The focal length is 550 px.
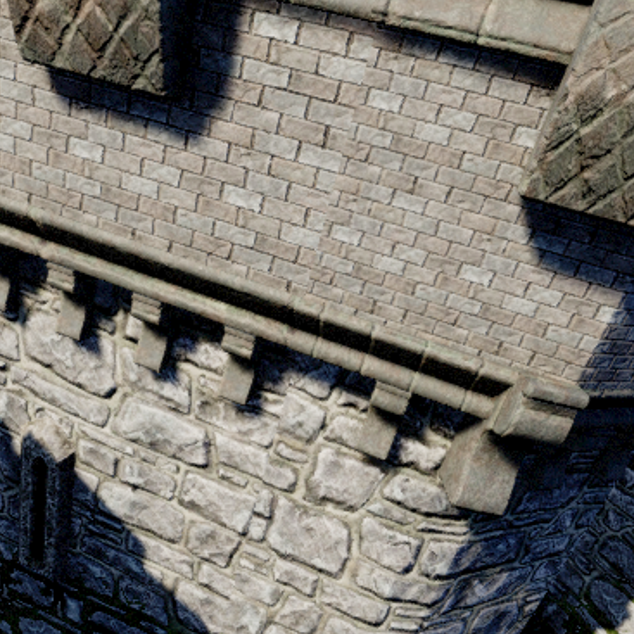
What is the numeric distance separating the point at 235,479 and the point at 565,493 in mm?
3729

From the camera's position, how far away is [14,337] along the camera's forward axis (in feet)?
20.9

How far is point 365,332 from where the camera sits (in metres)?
4.63

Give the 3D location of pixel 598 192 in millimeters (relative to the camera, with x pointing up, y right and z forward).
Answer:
(717, 1692, 3653)

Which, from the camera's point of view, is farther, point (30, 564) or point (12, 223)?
point (30, 564)

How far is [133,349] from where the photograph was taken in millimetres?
5960

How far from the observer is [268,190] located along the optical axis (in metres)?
4.64

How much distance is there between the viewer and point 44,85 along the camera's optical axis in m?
4.96

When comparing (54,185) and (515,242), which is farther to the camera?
(54,185)

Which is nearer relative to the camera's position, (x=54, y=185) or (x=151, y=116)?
(x=151, y=116)

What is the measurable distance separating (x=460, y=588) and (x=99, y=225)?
547 cm

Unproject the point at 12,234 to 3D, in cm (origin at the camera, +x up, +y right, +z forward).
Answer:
(81, -307, 554)

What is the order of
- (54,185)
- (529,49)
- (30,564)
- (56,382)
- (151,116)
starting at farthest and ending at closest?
(30,564), (56,382), (54,185), (151,116), (529,49)

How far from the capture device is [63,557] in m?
7.06

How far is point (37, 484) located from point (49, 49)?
506 cm

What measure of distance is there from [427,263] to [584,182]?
46.9 inches

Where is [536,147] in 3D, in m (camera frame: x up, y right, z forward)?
(1.02, 1.36, 3.80)

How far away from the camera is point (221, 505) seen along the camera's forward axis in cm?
615

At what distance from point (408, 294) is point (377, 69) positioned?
161 centimetres

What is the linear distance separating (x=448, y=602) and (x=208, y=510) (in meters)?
3.00

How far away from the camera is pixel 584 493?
6.44m

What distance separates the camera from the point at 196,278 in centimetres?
499

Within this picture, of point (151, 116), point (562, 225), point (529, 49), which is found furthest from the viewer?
point (151, 116)
